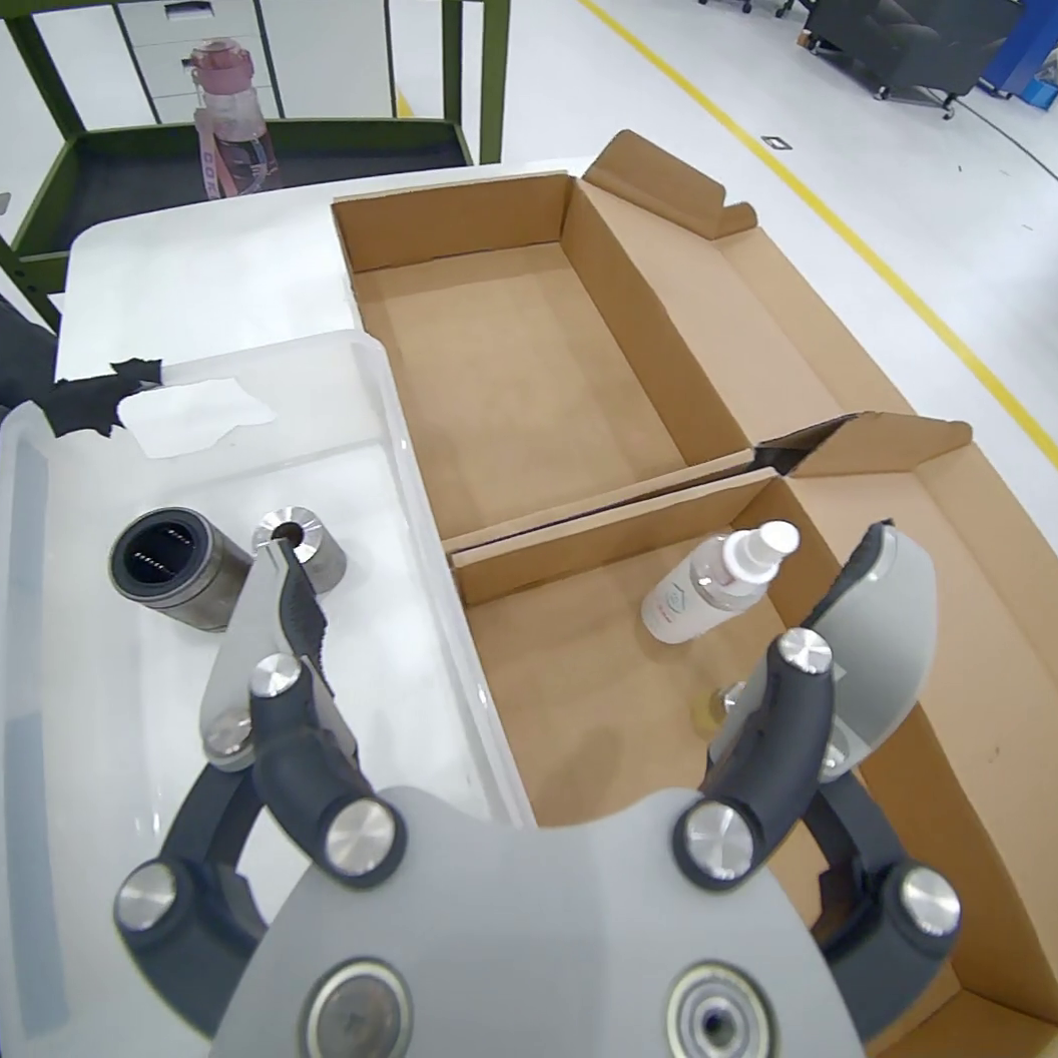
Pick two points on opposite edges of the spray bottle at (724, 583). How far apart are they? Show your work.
Real span ~ 3.9 cm
Edges: (693, 550), (748, 608)
Span in the image = sqrt((748 - 693)**2 + (608 - 550)**2) = 80 px
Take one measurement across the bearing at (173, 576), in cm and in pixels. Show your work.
Real span ~ 5.2 cm
Edges: (158, 611), (201, 515)
Span in the image = sqrt((201 - 158)**2 + (611 - 515)**2) = 105 px
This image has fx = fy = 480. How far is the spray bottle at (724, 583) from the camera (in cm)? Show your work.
Depth = focal length * real span / span in the image = 480 * 3.9 / 80 = 23.4 cm
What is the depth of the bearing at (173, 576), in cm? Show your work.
Depth = focal length * real span / span in the image = 480 * 5.2 / 105 = 23.8 cm
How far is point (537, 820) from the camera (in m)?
0.26
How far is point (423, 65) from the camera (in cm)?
192.4
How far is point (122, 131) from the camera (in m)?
0.73
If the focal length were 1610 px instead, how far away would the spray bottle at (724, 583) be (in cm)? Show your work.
Depth = focal length * real span / span in the image = 1610 * 3.9 / 80 = 78.5 cm
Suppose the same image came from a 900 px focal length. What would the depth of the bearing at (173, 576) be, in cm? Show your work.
Depth = focal length * real span / span in the image = 900 * 5.2 / 105 = 44.6 cm
